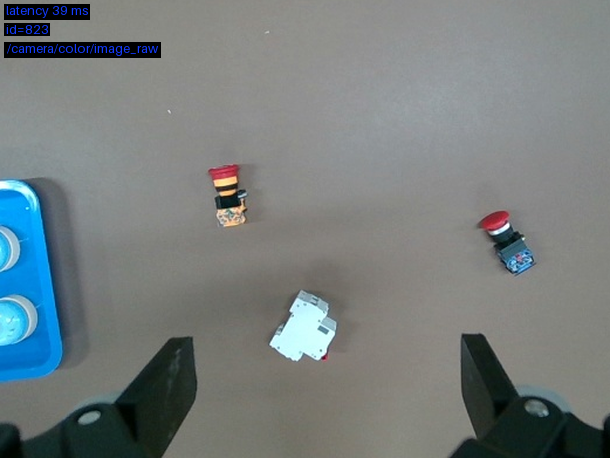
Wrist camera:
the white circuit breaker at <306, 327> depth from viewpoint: 22.9 inches
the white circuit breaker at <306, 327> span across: 2.5 inches
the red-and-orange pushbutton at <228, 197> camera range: 22.8 inches
